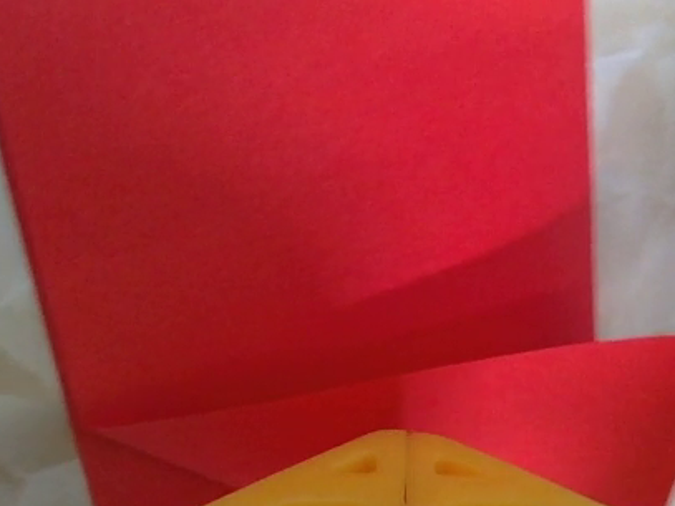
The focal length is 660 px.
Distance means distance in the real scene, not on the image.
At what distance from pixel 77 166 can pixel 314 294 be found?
37mm

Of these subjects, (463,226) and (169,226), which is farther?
(463,226)

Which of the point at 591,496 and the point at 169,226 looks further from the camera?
the point at 591,496

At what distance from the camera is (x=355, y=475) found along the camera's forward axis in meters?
0.079

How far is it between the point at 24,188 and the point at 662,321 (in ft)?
0.436

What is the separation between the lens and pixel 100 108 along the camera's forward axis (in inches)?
3.12

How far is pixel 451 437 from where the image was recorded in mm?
117

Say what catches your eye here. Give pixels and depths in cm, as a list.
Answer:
- sheet (297, 73): 9.1 cm

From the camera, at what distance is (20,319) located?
0.080 m

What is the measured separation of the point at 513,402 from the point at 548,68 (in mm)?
63

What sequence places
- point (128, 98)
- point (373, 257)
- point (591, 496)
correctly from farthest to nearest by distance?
point (591, 496)
point (373, 257)
point (128, 98)

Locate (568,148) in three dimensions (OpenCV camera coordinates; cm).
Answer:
(4.4, -2.0, 12.0)

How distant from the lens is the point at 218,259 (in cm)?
9.0

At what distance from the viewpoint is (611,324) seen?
0.136 meters

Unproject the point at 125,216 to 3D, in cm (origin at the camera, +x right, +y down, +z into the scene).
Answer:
(-2.6, -0.5, 8.3)

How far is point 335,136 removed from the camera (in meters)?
0.096

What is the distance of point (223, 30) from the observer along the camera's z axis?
8.4 cm
